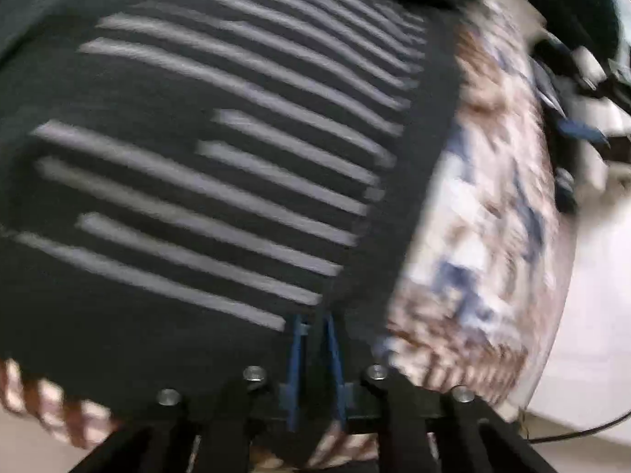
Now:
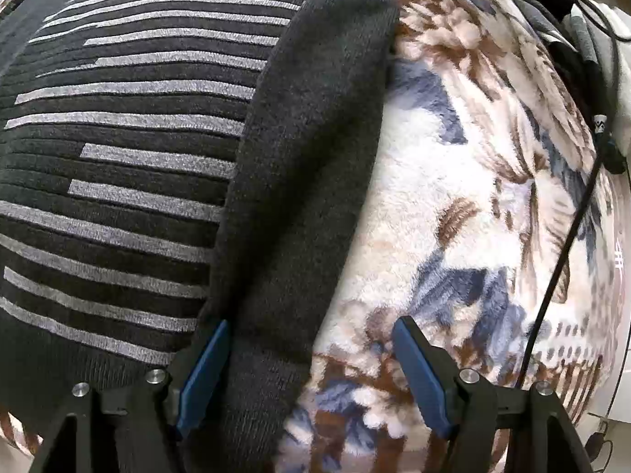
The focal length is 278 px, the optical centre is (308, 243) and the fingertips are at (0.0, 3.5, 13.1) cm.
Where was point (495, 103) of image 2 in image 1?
[492, 155]
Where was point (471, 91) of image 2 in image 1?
[478, 143]
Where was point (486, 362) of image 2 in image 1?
[458, 330]
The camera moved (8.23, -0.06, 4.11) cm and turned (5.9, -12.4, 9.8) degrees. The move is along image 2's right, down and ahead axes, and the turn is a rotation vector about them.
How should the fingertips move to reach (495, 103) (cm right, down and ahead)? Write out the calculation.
Match in image 1: (492, 155)
Lens distortion: too large to triangulate
Depth by eye: about 14.3 cm
Right of the camera: about 13.1 cm
Down from the camera: about -9.8 cm
Offset = (right, down, depth) - fingertips = (13.1, -9.8, 14.3) - (0.0, 3.5, 13.1) = (13.1, -13.3, 1.2) cm
Between the fingers? no
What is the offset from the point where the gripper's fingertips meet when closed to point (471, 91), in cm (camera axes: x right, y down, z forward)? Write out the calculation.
Match in image 1: (478, 143)
Lens distortion: too large to triangulate
Depth by eye: about 14.0 cm
Right of the camera: about 10.7 cm
Down from the camera: about -10.0 cm
Offset = (right, down, depth) - fingertips = (10.7, -10.0, 14.0) - (0.0, 3.5, 13.1) = (10.7, -13.5, 0.9) cm
Between the fingers? no
